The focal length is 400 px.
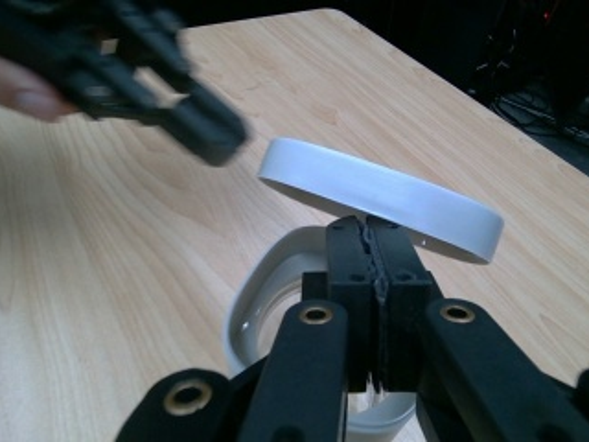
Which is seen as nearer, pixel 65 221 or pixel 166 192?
pixel 65 221

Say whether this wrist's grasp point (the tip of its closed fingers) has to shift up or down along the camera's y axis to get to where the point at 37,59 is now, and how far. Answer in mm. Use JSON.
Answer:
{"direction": "up", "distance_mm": 75}

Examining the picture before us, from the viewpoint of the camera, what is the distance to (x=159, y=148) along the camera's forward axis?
35.6 centimetres

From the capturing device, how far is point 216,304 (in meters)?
0.260

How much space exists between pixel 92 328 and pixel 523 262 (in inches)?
11.93

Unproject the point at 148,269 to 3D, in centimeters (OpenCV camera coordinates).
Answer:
(-9.6, 3.2, 27.4)

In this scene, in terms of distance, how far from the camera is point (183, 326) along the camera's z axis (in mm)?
249

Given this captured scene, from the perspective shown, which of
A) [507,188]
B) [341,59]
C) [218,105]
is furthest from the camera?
[341,59]

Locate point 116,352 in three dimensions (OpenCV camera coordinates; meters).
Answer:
(-0.101, 0.075, 0.237)

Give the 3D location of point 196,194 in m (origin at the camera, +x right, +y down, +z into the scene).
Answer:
(-0.077, -0.021, 0.323)

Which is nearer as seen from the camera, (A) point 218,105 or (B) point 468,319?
(B) point 468,319

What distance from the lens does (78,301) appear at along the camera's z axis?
0.257 m

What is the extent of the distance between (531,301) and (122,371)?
0.889 feet

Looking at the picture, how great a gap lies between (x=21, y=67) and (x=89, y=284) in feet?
0.449

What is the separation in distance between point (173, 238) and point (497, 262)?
24.3 cm

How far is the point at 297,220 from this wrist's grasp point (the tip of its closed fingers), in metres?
0.202

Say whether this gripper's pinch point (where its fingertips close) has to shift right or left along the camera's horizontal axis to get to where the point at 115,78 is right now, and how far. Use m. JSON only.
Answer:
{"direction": "left", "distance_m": 0.099}

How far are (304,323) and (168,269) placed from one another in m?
0.225

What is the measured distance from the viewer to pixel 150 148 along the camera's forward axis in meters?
0.356

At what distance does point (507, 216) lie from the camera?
1.082 feet

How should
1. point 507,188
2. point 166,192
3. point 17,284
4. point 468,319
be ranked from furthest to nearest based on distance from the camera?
point 507,188, point 166,192, point 17,284, point 468,319

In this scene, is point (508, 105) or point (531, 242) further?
point (508, 105)

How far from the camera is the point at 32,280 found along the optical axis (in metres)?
0.264

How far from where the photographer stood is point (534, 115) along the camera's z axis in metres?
1.620

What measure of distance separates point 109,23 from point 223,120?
0.229 feet

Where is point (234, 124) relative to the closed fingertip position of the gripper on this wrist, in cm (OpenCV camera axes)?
(-4.9, -5.7, 10.2)

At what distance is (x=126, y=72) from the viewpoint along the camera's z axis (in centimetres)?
19.2
